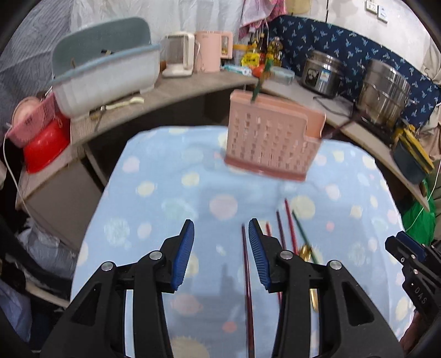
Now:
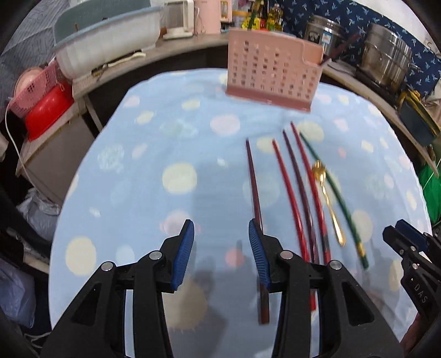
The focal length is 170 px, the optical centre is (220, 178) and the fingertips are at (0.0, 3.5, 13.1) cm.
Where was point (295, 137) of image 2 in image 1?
[288, 216]
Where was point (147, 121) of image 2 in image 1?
[149, 193]
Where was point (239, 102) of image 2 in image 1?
[237, 174]
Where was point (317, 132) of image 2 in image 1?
[308, 207]
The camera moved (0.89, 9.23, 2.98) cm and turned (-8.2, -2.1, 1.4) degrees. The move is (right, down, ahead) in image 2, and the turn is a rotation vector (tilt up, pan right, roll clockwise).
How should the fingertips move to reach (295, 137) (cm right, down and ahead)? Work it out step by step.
Match in image 1: (288, 216)
Lens distortion: too large to triangulate
Depth ≈ 25.5 cm
Right of the camera ≈ 12.4 cm
Down from the camera ≈ -6.9 cm
From the fingertips = (right, down, depth) - fingertips = (12.4, -6.9, 25.5) - (0.0, 3.5, 13.1) = (12.4, -10.4, 12.4) cm
Between the fingers? no
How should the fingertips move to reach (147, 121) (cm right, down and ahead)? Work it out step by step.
Match in image 1: (149, 193)
Lens distortion: too large to triangulate
Depth ≈ 27.4 cm
Right of the camera ≈ -13.1 cm
Down from the camera ≈ -10.4 cm
From the fingertips = (right, down, depth) - fingertips = (-13.1, -10.4, 27.4) - (0.0, 3.5, 13.1) = (-13.1, -13.9, 14.3) cm
Between the fingers? no
